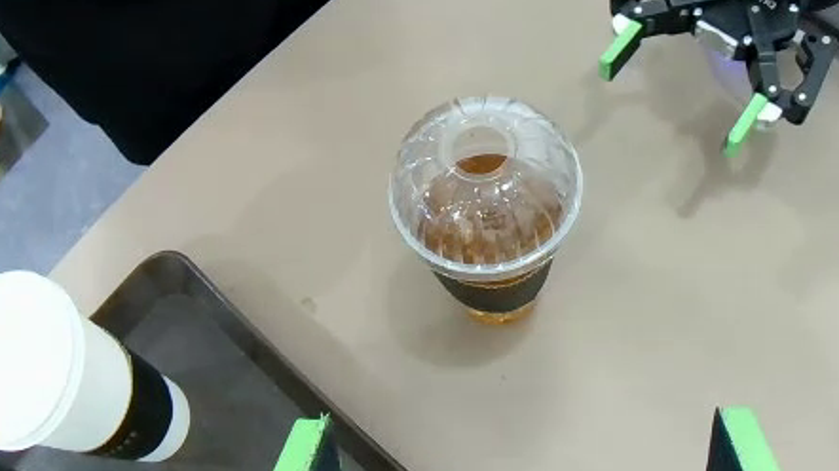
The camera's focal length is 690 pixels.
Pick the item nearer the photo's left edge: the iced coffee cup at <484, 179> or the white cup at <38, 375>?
the white cup
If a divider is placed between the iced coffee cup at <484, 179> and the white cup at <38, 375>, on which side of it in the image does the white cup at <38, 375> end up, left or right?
left
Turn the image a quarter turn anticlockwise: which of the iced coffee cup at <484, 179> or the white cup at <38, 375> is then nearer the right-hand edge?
the white cup
